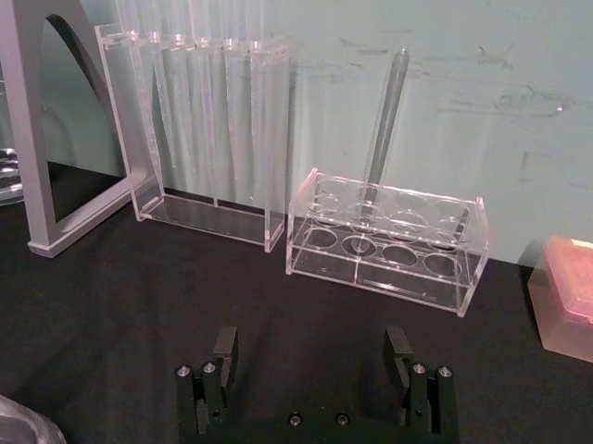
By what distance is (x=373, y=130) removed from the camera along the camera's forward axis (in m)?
0.33

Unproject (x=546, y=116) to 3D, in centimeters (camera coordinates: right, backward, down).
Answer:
(19.7, -28.3, -8.3)

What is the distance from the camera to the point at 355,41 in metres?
0.30

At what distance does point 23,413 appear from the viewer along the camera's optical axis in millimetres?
184

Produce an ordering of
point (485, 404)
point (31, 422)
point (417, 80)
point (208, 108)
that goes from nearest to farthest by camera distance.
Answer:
1. point (31, 422)
2. point (485, 404)
3. point (417, 80)
4. point (208, 108)

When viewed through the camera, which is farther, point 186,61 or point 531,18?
point 186,61

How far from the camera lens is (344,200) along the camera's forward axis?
1.209 ft

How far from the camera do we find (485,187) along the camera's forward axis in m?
0.33

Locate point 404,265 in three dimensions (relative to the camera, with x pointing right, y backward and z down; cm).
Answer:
(10.1, -33.5, 4.0)

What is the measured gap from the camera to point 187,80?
35.1cm

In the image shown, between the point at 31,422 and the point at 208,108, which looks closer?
the point at 31,422

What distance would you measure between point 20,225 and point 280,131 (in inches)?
11.15

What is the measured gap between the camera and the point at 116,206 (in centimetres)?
39.6

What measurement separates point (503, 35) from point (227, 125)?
249 millimetres

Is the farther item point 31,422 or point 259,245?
point 259,245

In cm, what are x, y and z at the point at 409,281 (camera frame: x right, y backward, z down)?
(10.2, -32.3, 5.3)

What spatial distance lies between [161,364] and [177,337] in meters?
0.02

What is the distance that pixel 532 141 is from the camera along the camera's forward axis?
0.30m

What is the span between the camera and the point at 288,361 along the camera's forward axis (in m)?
0.26

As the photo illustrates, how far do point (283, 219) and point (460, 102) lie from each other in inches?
7.74

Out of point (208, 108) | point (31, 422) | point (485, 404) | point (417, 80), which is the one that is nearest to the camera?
point (31, 422)

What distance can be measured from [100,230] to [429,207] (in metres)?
0.33

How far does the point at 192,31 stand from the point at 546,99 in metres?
0.28
